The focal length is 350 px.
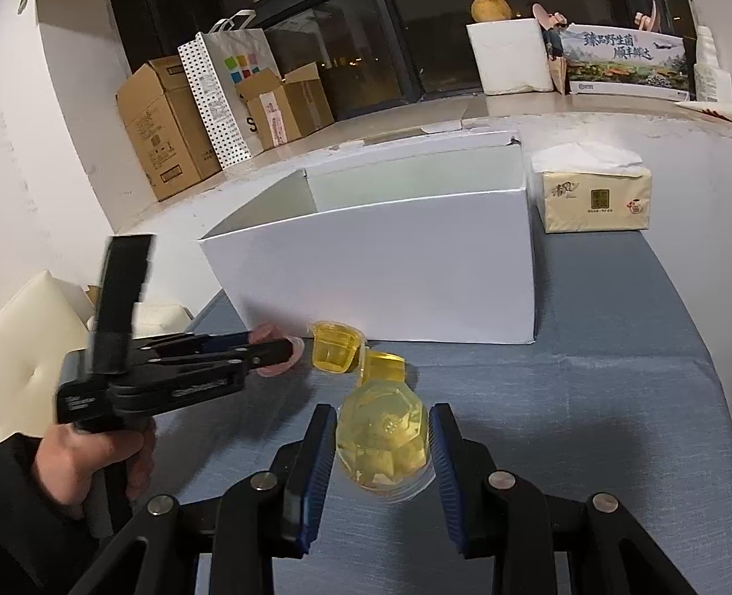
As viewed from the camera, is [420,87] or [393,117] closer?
[393,117]

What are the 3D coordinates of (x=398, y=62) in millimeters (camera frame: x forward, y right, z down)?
(816, 84, -658)

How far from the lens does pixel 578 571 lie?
0.156ft

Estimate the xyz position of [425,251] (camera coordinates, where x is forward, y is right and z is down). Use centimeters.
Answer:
(22.4, 3.8, -3.0)

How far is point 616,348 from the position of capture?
0.205 meters

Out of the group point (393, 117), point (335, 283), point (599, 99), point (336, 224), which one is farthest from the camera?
point (393, 117)

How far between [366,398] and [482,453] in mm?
42

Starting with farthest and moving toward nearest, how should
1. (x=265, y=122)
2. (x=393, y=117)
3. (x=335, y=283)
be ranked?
(x=265, y=122), (x=393, y=117), (x=335, y=283)

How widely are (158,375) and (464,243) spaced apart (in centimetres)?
19.6

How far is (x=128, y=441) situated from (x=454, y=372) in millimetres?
227

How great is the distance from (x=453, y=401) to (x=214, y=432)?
0.643ft

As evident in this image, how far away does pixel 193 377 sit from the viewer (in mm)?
174

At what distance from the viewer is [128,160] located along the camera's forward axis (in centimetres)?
80.1

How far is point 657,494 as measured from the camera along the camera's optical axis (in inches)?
4.56

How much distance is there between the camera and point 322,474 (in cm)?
8.5

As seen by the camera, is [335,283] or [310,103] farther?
[310,103]

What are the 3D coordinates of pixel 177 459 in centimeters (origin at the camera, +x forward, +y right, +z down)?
(24.4, -16.3, 13.4)

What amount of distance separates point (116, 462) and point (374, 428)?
0.587 ft

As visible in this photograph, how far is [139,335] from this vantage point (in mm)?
857

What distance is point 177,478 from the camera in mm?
227

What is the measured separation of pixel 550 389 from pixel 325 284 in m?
0.184

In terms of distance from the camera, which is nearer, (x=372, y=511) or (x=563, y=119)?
(x=372, y=511)

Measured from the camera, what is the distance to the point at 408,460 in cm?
10.6
